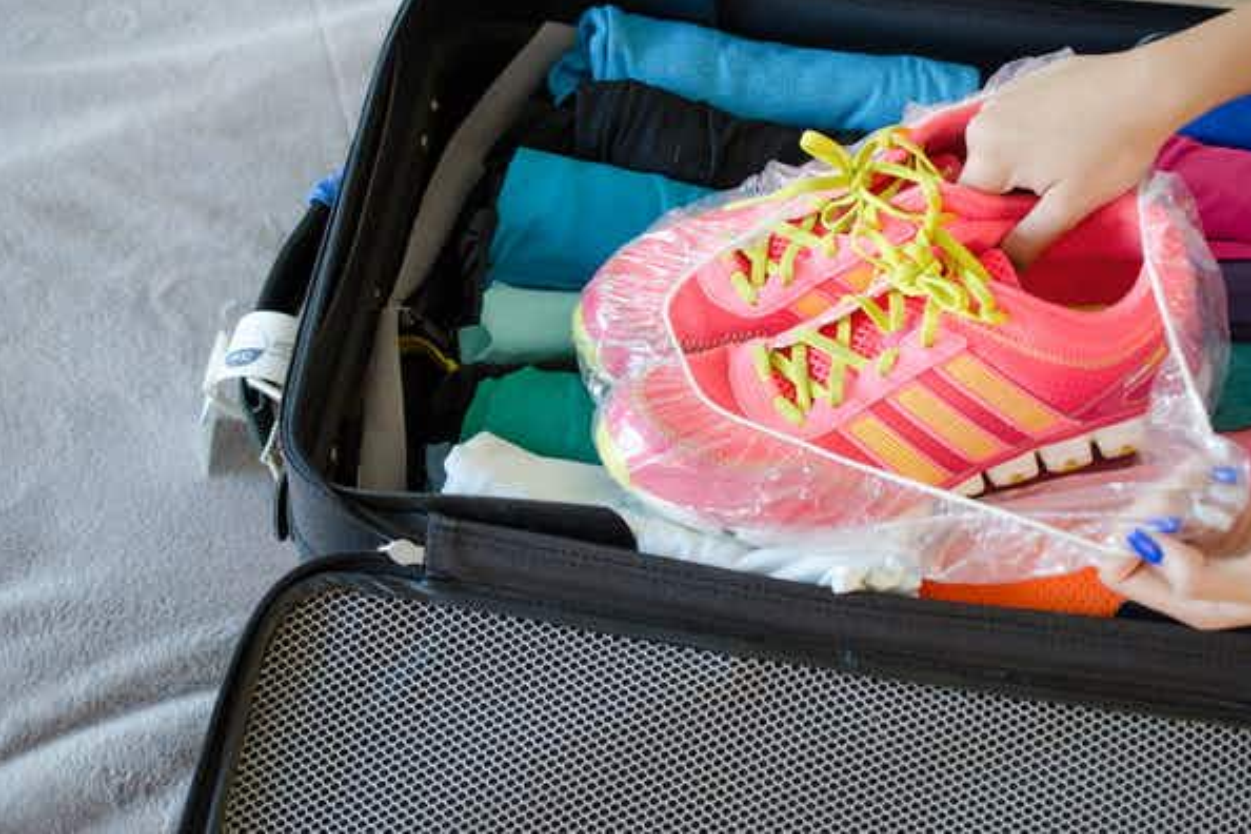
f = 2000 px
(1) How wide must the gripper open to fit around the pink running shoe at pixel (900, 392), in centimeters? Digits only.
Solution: 10.6
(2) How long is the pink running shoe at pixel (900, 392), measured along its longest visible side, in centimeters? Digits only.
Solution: 24.7
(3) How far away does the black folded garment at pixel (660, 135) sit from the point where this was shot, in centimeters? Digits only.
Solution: 99.3
